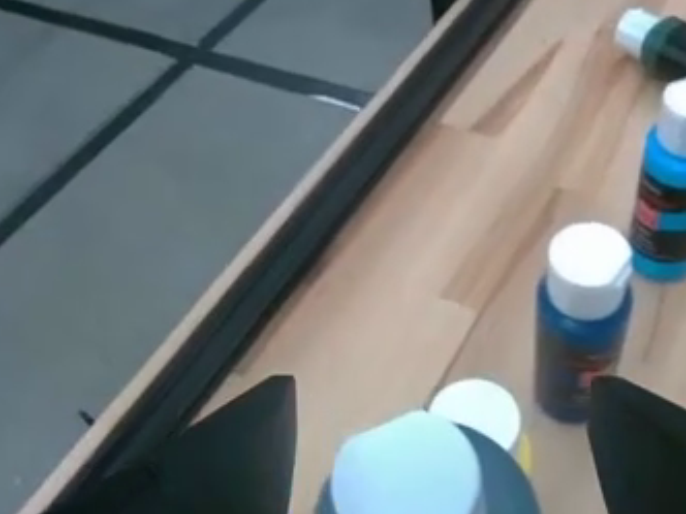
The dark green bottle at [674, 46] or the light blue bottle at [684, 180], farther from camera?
dark green bottle
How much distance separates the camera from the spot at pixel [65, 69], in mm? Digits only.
2254
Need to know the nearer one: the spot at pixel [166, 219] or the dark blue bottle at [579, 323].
dark blue bottle at [579, 323]
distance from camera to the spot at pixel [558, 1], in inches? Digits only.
18.7
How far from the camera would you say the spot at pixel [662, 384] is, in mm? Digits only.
283
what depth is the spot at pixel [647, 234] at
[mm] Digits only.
296
